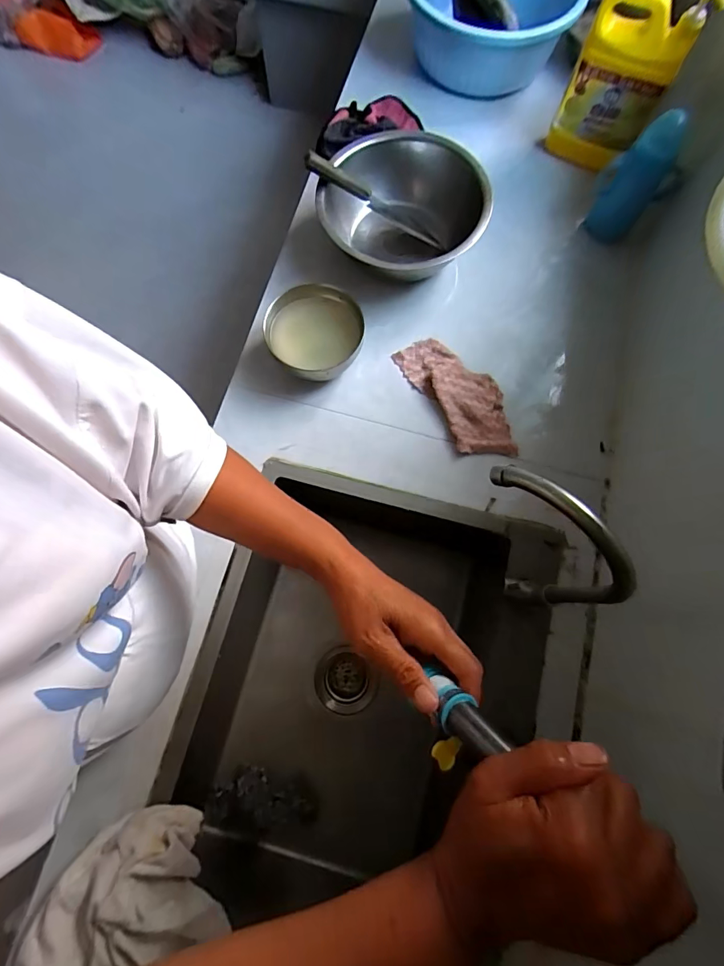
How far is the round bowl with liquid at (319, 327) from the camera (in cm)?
68.0
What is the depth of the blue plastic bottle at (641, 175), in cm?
68.5
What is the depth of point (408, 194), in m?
0.663
